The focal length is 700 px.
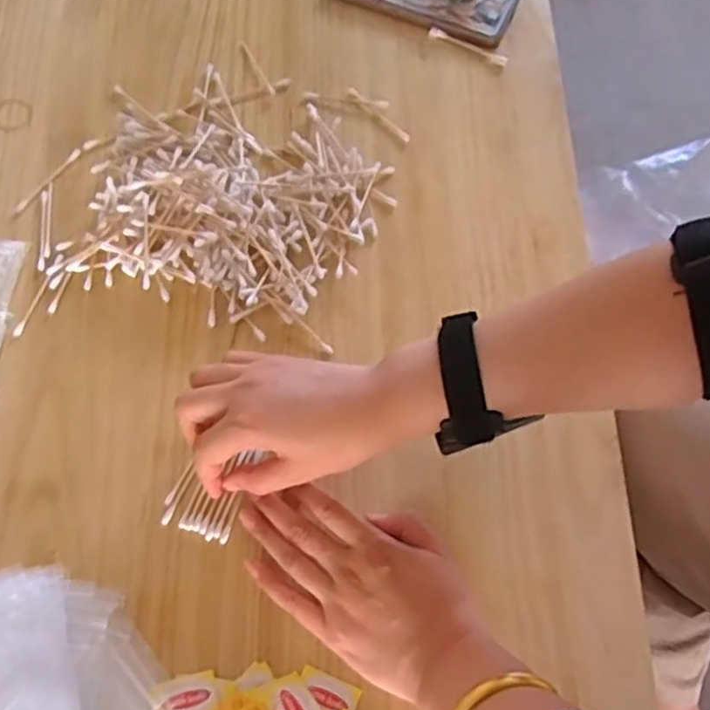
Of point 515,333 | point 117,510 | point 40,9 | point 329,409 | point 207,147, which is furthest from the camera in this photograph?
point 40,9

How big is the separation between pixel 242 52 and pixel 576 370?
434 millimetres

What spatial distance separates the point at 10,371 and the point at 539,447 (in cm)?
37.9

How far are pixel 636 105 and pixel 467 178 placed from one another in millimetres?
912

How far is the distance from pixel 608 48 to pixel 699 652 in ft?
3.622

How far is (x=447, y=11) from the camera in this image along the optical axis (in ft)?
2.133

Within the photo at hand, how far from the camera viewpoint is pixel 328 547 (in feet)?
1.380

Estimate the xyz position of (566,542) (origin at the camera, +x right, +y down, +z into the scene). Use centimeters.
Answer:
(14.3, 12.9, 46.2)

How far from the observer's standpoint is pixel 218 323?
0.516 metres

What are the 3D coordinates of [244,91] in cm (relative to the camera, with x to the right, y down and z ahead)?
(-9.3, -21.4, 61.6)

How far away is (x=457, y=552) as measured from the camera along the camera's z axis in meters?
0.446

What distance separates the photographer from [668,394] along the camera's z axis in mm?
352

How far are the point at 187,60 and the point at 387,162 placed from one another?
0.202m

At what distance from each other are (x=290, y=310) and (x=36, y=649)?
0.283 metres

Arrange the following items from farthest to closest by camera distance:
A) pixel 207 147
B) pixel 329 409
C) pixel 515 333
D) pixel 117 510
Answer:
1. pixel 207 147
2. pixel 117 510
3. pixel 329 409
4. pixel 515 333

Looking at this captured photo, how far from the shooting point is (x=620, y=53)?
136.3cm

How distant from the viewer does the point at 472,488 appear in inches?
18.70

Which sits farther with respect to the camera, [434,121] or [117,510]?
[434,121]

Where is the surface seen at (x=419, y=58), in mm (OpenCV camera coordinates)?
(54, -248, 647)

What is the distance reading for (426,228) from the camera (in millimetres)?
564

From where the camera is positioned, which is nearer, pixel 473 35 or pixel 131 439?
pixel 131 439

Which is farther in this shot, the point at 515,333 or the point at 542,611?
the point at 542,611

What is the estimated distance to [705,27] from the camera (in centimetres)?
140.6
